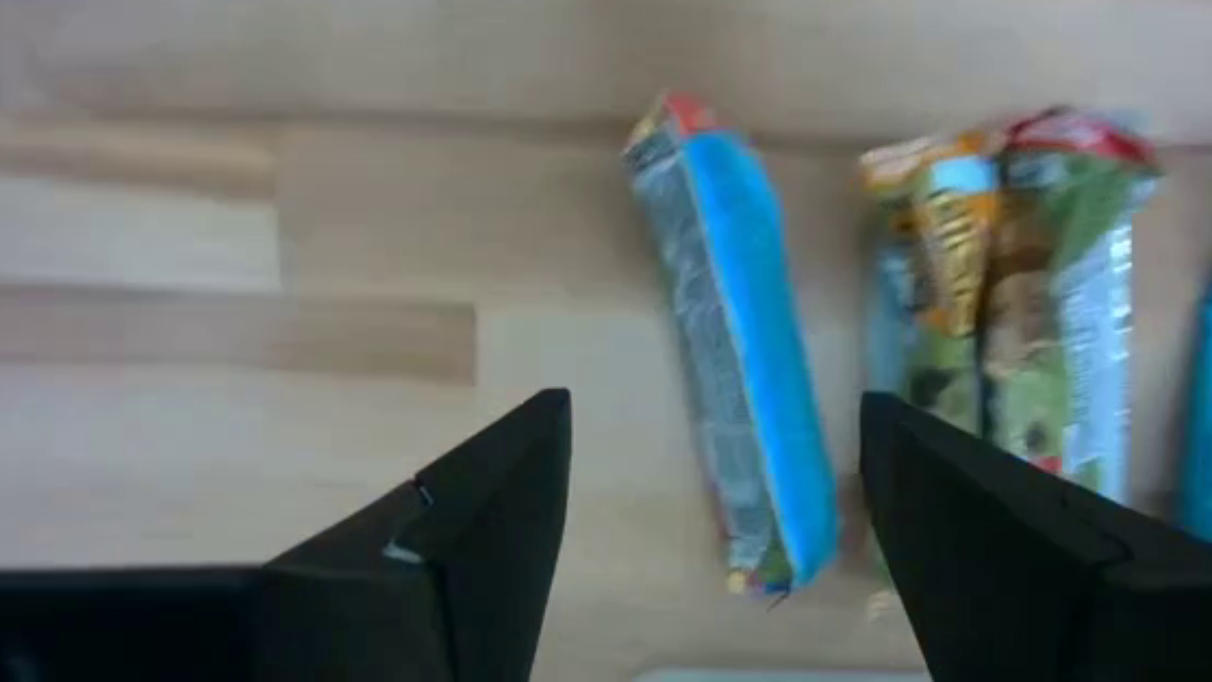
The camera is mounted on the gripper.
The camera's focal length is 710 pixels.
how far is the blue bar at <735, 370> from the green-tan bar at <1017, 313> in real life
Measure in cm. 7.2 cm
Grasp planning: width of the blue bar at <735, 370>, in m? 0.031 m
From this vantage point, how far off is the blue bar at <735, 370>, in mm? 164 mm
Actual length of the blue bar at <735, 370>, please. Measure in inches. 4.9 in
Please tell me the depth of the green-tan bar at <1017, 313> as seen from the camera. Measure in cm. 17.3 cm
